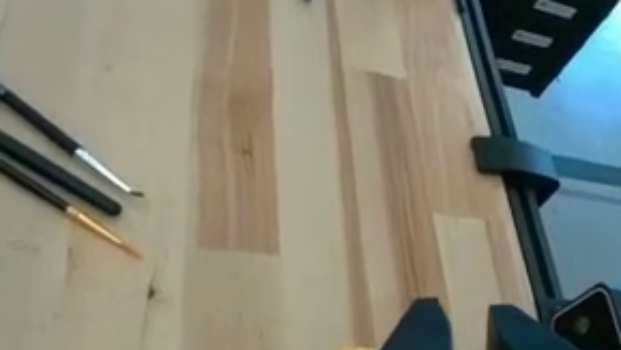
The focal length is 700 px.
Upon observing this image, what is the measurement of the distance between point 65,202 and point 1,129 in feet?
0.155

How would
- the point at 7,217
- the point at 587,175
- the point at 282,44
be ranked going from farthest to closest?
the point at 587,175 > the point at 282,44 > the point at 7,217

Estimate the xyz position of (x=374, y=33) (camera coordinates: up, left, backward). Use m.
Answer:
(0.092, -0.044, -0.461)

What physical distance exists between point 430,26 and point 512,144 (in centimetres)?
11.3

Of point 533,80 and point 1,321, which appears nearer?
point 1,321

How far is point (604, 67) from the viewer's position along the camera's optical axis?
2.156 m

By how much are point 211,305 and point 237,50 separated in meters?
0.162

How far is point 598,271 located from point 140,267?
1528mm

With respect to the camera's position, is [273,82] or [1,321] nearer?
[1,321]

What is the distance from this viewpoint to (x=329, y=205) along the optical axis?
36.4 cm

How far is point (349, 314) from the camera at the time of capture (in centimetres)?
32.9

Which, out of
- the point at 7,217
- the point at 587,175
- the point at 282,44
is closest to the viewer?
the point at 7,217

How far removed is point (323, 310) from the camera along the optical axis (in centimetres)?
32.6

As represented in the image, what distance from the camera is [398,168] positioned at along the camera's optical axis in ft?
1.300

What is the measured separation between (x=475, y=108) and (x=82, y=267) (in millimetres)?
262

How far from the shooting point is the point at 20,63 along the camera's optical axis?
36.0 cm

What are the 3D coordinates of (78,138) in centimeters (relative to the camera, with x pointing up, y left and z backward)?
(1.6, 10.5, -34.4)

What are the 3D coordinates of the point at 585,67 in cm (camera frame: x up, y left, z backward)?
(34.4, -87.3, -212.4)

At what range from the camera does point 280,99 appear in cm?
39.8

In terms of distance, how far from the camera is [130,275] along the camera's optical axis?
1.015ft

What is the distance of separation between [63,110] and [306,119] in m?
0.122

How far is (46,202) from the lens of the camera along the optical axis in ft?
1.046

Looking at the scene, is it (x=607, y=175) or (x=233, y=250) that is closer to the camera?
(x=233, y=250)
